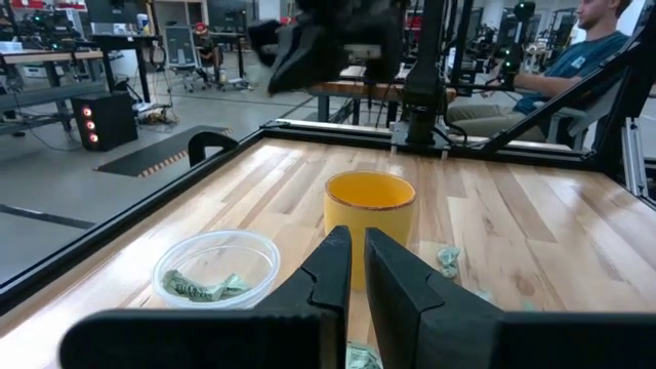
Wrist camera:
[request] Pixel 39,73 is how far from the camera? Answer in a sentence.
[reply] The distance from the camera to pixel 39,73 is 3.26 m.
[request] Find any table and give the pixel.
[reply] 277,210
